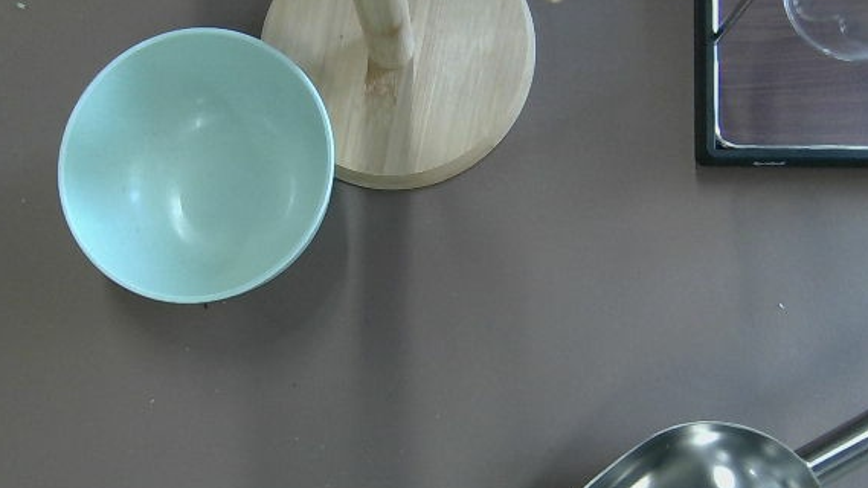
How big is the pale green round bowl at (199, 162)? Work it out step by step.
Actual size ~ 13.4 cm
Opposite edges: (58, 166), (333, 166)
Size in the image = 333 - 58 = 275 px
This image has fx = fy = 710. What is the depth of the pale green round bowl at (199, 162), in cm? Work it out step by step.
Distance from the camera = focal length * actual size / size in the image = 710 * 13.4 / 275 = 34.6 cm
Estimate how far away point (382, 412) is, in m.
0.371
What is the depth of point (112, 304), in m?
0.389
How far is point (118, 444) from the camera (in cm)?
38.0
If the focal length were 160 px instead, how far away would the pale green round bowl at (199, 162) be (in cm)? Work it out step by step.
Distance from the camera = focal length * actual size / size in the image = 160 * 13.4 / 275 = 7.8 cm
